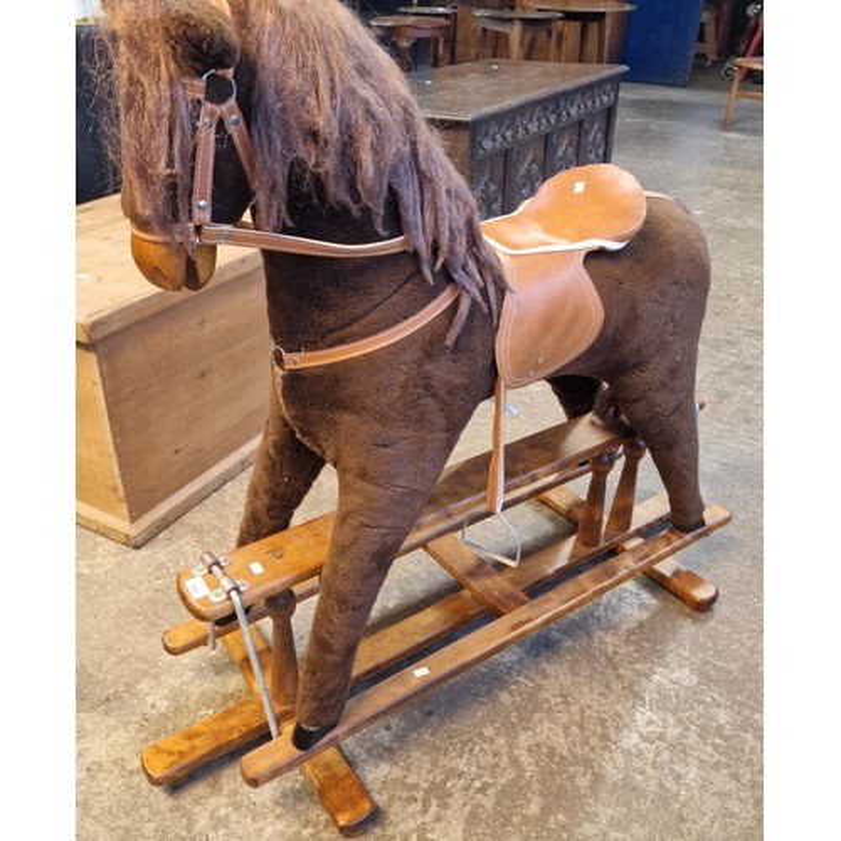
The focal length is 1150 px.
1. How far back from the lens is the tan leather saddle located at (554, 285) (m)? Round it.
1.4 metres
2. Looking at this photo, is the wooden footrest board located at (476, 646) farther from the camera than the spot at (306, 195)?
Yes
3. Taking depth into account, what's the distance between the wooden footrest board located at (476, 646) and the spot at (417, 142) (m)? Round it.
0.7 metres
4. Which is nearest the camera out of the varnished wood slat located at (402, 634) and the spot at (417, 142)?
The spot at (417, 142)
5. Tell me the distance from the camera to the spot at (325, 380). [m] Round it.
1.3 metres
6. Report the point-to-point distance between the tan leather saddle located at (554, 285) and the spot at (325, 380). [m] Round it.
0.3 metres
7. I need to know if the spot at (443, 290) is closer than 1 metre to the camera.
No
